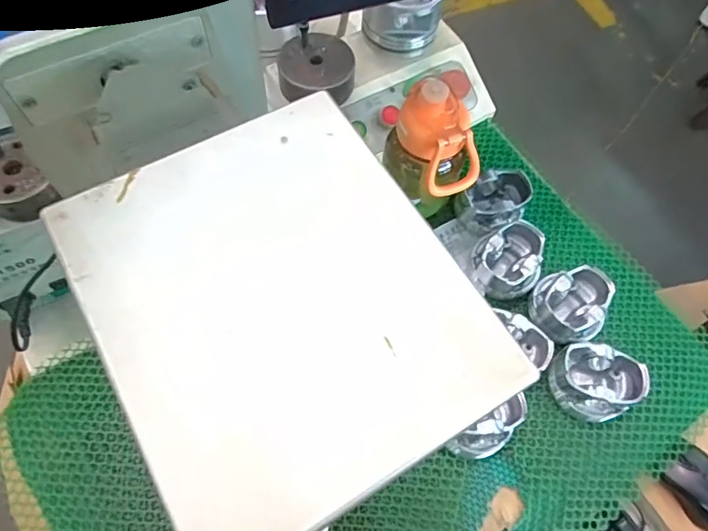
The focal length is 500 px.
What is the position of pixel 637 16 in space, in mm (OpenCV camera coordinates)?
(1068, -938, 1898)

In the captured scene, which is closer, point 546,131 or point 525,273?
point 525,273

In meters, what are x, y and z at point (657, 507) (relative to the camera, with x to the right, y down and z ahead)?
(0.332, 0.266, 0.552)

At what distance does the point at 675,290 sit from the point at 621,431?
110.8 cm

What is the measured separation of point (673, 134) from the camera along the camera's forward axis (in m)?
1.642

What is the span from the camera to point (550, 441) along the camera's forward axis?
20.10 inches

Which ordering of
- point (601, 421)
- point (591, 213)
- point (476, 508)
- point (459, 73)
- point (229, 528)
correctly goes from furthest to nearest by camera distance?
point (591, 213) > point (459, 73) > point (601, 421) > point (476, 508) > point (229, 528)

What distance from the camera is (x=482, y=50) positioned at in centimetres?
162.7

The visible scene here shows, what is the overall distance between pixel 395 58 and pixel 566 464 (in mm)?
519

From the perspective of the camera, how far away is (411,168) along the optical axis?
0.535m

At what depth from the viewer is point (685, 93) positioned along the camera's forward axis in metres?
1.635

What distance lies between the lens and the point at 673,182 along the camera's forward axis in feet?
5.404

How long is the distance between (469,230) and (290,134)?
477 millimetres

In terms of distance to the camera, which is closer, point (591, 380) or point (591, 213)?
point (591, 380)

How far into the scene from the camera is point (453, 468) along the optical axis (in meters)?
0.483

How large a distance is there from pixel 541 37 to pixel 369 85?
1156 mm

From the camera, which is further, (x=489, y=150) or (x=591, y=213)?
(x=591, y=213)

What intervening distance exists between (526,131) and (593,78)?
0.245 m

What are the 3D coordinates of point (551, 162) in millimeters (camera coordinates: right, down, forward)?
(657, -343, 1676)

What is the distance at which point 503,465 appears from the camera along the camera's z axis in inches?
19.59

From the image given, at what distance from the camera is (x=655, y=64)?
1.693 meters

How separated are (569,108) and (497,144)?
109.4cm

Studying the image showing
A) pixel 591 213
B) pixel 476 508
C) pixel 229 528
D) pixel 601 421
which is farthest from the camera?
pixel 591 213
